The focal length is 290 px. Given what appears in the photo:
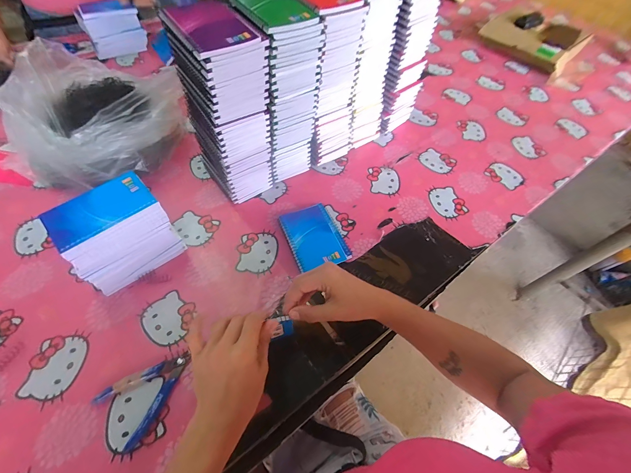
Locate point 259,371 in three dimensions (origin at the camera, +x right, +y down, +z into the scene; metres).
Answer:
(-0.062, 0.150, 0.319)

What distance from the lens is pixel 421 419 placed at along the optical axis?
3.959 ft

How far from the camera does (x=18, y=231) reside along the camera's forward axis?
1.695 ft

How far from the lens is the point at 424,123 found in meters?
0.767

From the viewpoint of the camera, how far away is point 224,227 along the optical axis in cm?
54.4

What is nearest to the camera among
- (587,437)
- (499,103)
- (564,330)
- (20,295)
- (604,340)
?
(587,437)

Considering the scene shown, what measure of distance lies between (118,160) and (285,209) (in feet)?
1.055

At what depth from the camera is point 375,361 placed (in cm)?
128.2

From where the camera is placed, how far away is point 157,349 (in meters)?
0.419

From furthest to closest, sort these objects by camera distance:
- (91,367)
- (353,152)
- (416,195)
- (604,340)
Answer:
(604,340) > (353,152) > (416,195) > (91,367)

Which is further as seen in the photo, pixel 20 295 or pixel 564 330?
pixel 564 330

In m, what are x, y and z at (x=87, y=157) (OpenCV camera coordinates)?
(-0.407, -0.141, 0.513)

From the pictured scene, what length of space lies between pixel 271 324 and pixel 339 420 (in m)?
0.300

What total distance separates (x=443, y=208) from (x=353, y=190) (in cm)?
19.4

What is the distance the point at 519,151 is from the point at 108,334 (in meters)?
0.967

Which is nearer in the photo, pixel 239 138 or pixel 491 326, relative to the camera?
pixel 239 138

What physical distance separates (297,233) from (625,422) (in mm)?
437

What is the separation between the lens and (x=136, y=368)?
402mm

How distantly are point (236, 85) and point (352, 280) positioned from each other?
0.304m

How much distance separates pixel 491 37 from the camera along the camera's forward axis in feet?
3.397

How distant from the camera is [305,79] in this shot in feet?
1.505

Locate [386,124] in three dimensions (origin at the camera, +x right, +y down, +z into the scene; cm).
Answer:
(17.0, -27.0, 69.2)
